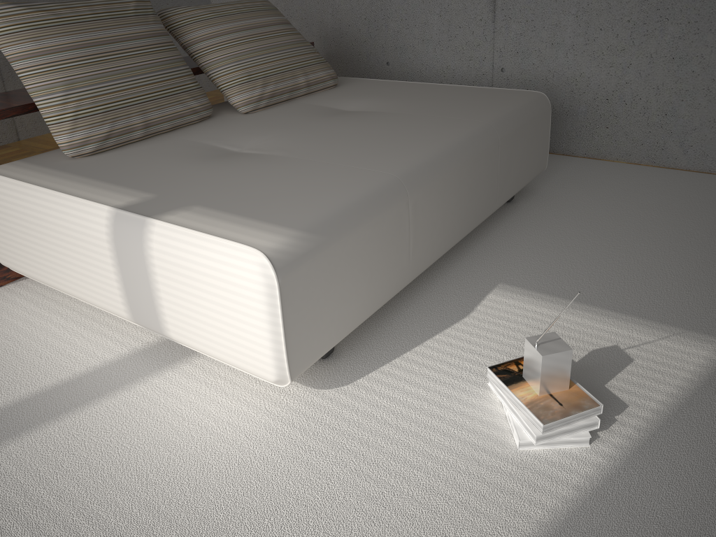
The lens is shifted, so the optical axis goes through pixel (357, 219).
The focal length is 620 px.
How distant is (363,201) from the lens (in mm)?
1933

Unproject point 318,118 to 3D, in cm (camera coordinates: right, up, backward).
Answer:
(-19, 47, -290)

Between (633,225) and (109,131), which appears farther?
(633,225)

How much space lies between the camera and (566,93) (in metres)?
3.73

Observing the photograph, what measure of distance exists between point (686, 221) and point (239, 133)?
6.83ft

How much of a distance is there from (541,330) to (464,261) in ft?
1.84

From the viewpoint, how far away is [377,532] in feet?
4.60

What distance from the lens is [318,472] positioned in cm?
158

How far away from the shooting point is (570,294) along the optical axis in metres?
2.32

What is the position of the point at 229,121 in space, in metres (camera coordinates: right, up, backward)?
(-0.61, 0.46, -2.94)

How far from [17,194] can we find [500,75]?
285 cm

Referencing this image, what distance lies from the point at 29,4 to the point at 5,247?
989 mm

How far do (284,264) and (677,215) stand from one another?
2145mm

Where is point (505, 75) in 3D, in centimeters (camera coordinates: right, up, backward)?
(93, 91, -391)

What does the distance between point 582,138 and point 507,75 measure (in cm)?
61

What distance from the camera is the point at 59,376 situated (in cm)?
201

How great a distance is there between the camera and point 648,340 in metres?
2.02

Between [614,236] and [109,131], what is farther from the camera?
[614,236]

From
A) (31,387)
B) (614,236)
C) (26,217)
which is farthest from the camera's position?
(614,236)

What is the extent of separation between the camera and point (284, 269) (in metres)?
1.63

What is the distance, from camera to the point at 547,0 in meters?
3.61

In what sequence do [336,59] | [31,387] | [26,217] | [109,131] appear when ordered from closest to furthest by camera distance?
[31,387] → [26,217] → [109,131] → [336,59]
